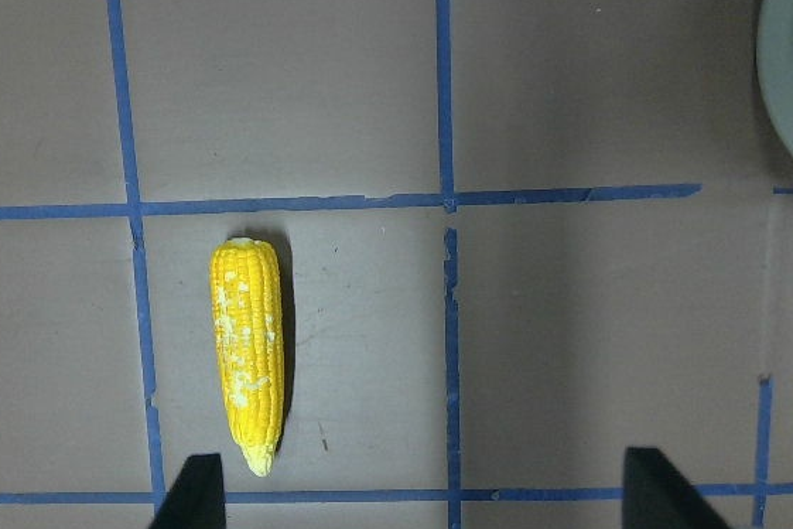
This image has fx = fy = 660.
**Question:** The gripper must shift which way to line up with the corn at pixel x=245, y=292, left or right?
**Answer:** Left

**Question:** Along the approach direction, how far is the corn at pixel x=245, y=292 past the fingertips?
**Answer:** 29.2 centimeters

